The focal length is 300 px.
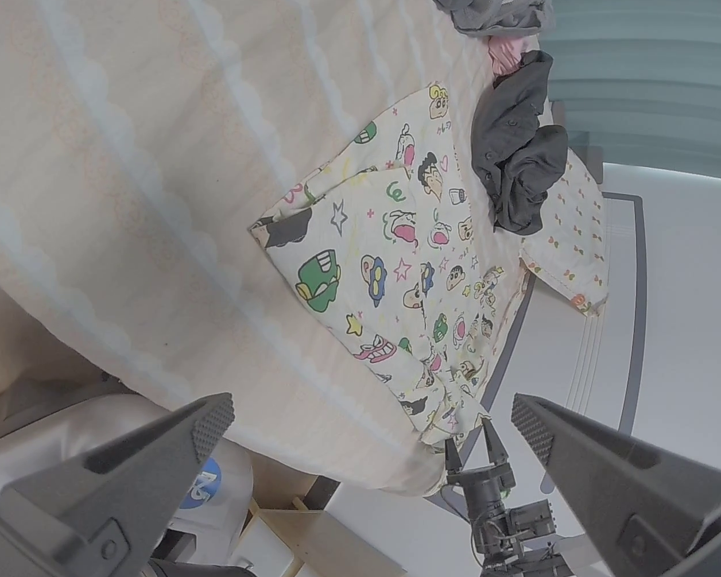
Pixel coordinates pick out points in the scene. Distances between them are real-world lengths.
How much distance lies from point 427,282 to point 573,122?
1.613m

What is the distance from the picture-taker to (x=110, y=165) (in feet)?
0.385

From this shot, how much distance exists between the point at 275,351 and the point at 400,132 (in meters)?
0.240

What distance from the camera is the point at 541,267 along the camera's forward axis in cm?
84.5

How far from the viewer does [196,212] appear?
16.1 centimetres

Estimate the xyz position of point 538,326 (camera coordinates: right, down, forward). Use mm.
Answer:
(611, 145, 934)

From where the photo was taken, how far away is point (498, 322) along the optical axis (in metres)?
0.769

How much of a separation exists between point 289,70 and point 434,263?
0.975 ft

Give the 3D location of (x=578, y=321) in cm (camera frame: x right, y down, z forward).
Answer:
(74.3, 12.9, 87.4)

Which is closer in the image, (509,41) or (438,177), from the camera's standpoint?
(438,177)

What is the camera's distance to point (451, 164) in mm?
369

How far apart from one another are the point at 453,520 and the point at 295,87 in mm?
985

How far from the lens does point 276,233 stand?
7.49 inches

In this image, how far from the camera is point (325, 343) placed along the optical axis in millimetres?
274

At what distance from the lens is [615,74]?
85.2 cm

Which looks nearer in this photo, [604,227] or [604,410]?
[604,410]

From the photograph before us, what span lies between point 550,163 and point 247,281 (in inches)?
22.17

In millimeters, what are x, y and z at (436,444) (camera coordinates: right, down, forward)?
(133, 281, 496)

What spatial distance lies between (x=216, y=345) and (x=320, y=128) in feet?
0.584

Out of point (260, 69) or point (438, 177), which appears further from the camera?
point (438, 177)

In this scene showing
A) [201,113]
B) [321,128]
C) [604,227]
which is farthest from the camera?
[604,227]

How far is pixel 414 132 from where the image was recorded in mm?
289

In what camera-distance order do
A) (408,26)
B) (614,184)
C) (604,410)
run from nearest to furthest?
1. (408,26)
2. (604,410)
3. (614,184)
